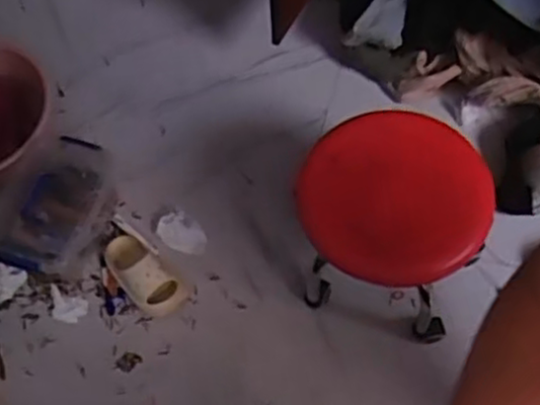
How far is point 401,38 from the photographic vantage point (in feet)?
5.659

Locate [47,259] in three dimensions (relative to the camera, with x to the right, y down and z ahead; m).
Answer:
(-0.448, 0.115, 1.519)

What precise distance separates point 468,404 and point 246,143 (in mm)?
1399

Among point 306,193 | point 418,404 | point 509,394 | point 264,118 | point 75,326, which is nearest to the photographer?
point 509,394

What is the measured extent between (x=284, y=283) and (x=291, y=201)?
0.190 metres

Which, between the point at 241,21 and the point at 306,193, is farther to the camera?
the point at 241,21

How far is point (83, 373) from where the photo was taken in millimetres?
1529

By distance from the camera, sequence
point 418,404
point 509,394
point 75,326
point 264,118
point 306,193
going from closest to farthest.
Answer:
point 509,394, point 306,193, point 418,404, point 75,326, point 264,118

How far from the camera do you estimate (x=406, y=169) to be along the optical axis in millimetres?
1300

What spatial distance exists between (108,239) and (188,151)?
11.43 inches

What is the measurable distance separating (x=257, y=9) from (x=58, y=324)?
3.190 feet

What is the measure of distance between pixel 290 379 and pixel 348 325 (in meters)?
0.162

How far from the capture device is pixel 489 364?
49.6 centimetres

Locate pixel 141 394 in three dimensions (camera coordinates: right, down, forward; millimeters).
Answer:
(-260, 390, 1516)

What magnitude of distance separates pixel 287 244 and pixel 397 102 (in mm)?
502

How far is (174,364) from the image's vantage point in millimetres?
1541

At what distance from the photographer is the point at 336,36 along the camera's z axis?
1913 mm

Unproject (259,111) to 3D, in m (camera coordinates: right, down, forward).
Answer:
(-0.027, -0.231, 1.874)

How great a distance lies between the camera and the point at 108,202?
1.693 metres

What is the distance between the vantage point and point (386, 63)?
178.9cm

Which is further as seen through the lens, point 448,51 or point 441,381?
point 448,51

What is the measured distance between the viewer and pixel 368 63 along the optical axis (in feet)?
5.988

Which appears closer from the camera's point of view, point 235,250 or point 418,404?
point 418,404
